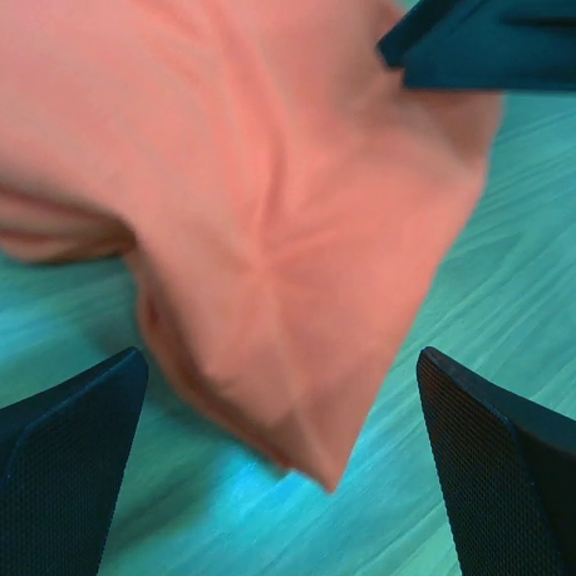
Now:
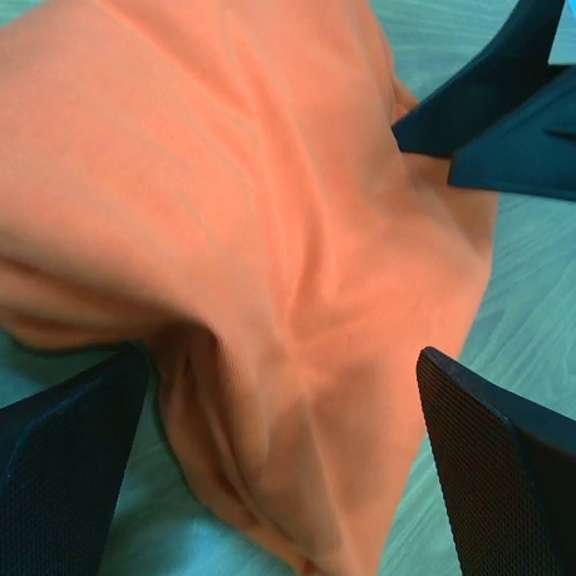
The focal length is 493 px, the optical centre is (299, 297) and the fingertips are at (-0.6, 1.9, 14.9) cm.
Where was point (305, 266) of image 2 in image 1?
[271, 183]
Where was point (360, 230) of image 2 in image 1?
[332, 146]
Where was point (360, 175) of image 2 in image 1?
[334, 92]
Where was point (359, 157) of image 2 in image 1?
[333, 74]
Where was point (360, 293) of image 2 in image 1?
[330, 207]
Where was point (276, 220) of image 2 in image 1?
[237, 143]
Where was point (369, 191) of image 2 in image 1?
[344, 108]
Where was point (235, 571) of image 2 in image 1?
[217, 456]
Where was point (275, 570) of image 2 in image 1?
[257, 459]
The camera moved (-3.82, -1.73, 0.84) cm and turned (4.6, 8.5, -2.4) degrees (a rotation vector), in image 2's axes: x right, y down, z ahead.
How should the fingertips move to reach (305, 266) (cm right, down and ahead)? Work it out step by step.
In image 1: (271, 183)
Lens distortion: small
Without the rotation = (271, 183) rotated by (-4.6, -8.5, 2.4) degrees = (201, 220)
Shift in x = 201 - 305 = -104 px
Pixels from centre = 201 - 299 = -98 px
Depth = (focal length · move right - pixels from centre · move ahead) / shift = (493 · (-3.82) - (-98) · 0.84) / (-104) = (-1883.26 - (-82.32)) / (-104) = -1800.94 / (-104) = 17.3 cm
Right of the camera = (x - centre x) · depth / focal length = (305 - 299) · 17.3 / 493 = 0.2 cm
Down from the camera = (y - centre y) · depth / focal length = (266 - 297) · 17.3 / 493 = -1.1 cm
Offset = (right, down, depth) - fingertips = (0.2, -1.1, 17.3) - (-0.6, 1.9, 14.9) = (0.8, -3.0, 2.4) cm
Would closing now pinch that exact spot? no
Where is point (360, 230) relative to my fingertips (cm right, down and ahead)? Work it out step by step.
In image 1: (332, 146)
Lens distortion: small
Without the rotation = (332, 146) rotated by (-4.6, -8.5, 2.4) degrees = (264, 188)
Shift in x = 264 - 360 = -96 px
Pixels from centre = 264 - 299 = -35 px
Depth = (focal length · move right - pixels from centre · move ahead) / shift = (493 · (-3.82) - (-35) · 0.84) / (-96) = (-1883.26 - (-29.4)) / (-96) = -1853.86 / (-96) = 19.3 cm
Right of the camera = (x - centre x) · depth / focal length = (360 - 299) · 19.3 / 493 = 2.4 cm
Down from the camera = (y - centre y) · depth / focal length = (230 - 297) · 19.3 / 493 = -2.6 cm
Offset = (right, down, depth) - fingertips = (2.4, -2.6, 19.3) - (-0.6, 1.9, 14.9) = (3.0, -4.5, 4.4) cm
Would closing now pinch that exact spot? no
